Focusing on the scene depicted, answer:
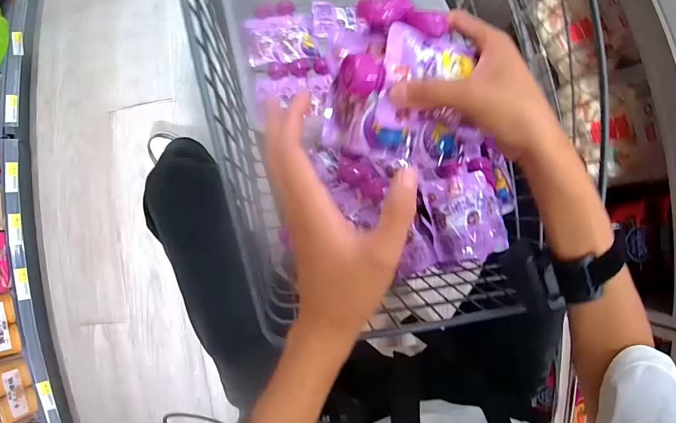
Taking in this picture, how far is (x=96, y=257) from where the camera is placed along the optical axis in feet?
3.161

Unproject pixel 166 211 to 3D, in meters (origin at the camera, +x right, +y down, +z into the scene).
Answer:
(-0.207, -0.002, 0.457)

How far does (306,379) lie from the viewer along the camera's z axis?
0.247 m

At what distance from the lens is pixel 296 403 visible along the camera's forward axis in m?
0.248

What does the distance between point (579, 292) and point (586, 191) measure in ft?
0.255

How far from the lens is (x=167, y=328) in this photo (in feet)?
3.301

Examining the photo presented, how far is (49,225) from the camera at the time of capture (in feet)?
3.116

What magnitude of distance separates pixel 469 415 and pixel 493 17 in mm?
736

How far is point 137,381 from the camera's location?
98.2 centimetres

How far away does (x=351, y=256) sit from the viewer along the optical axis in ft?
0.776

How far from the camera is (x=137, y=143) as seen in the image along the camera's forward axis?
99.0cm

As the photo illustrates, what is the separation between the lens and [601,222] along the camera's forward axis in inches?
9.83

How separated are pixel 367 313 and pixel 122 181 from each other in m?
0.958

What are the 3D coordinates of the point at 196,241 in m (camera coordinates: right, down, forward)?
(-0.165, 0.034, 0.450)

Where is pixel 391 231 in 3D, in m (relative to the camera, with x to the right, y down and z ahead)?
(0.032, 0.012, 0.237)

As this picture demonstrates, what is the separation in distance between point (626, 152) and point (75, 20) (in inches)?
58.62
